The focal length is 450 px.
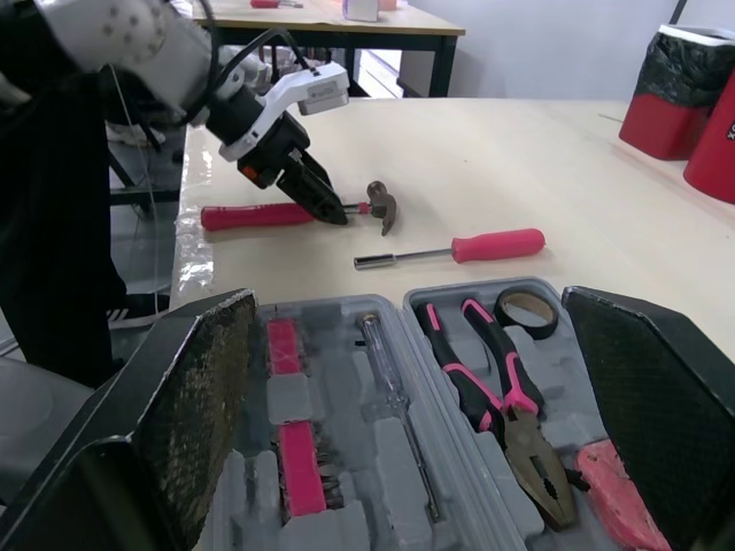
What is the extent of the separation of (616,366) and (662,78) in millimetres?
654

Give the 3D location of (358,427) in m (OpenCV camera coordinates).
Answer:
(-0.005, 0.082, 0.240)

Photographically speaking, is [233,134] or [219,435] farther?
[233,134]

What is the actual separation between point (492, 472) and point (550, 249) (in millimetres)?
246

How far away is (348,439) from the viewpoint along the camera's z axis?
23.3cm

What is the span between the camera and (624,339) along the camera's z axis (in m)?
0.08

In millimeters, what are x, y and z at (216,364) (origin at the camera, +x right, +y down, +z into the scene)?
(-26, 15, 77)

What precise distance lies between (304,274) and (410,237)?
0.349ft

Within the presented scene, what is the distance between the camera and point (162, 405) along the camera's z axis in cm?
6.0

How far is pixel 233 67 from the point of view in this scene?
327 mm

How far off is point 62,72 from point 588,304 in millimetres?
352

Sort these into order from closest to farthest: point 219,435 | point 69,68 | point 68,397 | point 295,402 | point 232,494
point 219,435 < point 232,494 < point 295,402 < point 69,68 < point 68,397

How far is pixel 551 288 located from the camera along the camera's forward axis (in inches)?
12.88

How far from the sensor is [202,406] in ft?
0.23

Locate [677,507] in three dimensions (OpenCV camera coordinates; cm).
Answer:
(4.6, 3.5, 6.6)

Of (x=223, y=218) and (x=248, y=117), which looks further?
(x=223, y=218)

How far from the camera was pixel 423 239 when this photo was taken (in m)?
0.40

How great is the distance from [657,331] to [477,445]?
17.9 centimetres

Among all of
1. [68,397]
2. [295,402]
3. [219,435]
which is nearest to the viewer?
[219,435]

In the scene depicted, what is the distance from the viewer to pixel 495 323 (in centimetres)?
29.5

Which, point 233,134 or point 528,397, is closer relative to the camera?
point 528,397

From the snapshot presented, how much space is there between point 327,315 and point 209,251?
13.3 cm

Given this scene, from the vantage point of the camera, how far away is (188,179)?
47.6 centimetres
